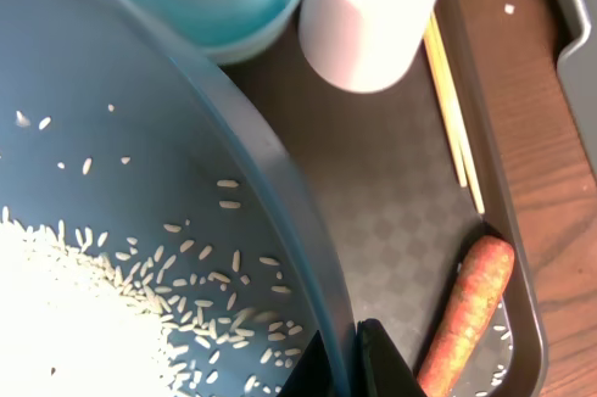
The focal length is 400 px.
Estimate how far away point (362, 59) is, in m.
0.207
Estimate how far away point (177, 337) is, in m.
0.125
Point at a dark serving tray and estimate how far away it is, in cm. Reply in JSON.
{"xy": [363, 141], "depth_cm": 24.8}
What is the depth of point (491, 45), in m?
0.261
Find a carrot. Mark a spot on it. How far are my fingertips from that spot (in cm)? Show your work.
Where the fingertips would meet: pixel (342, 339), depth ≈ 9.5 cm
Carrot: pixel (487, 263), depth ≈ 22.6 cm
Forward = object depth - fingertip depth = 22.6 - 9.5 = 13.1 cm
Right of the fingertips ≈ 8.2 cm
Down from the fingertips ≈ 0.3 cm
Total distance = √(forward² + right² + down²) = √(13.1² + 8.2² + 0.3²) = 15.5 cm
